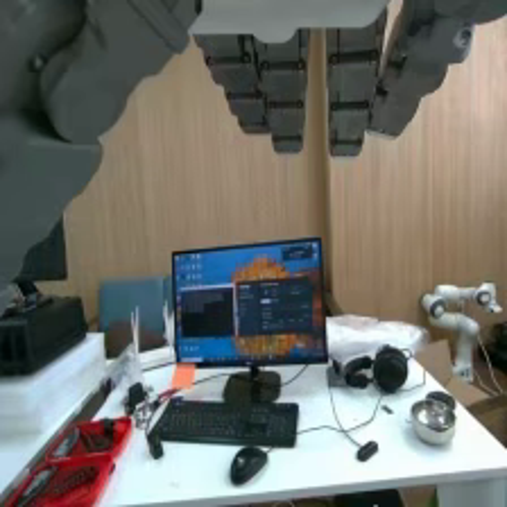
Input: Picture a shutter sliding down over the image from the top. Which gets covered first: the monitor at (252,306) or the mouse at (250,462)?
Output: the monitor
Input: Which one is the better candidate to cover up the other by being placed over it, the metal bowl at (433,422) or the monitor at (252,306)?
Output: the monitor
Input: If you were moving the metal bowl at (433,422) instead, would you move it right or left, as the camera sees it, to put it dead centre?
Output: left
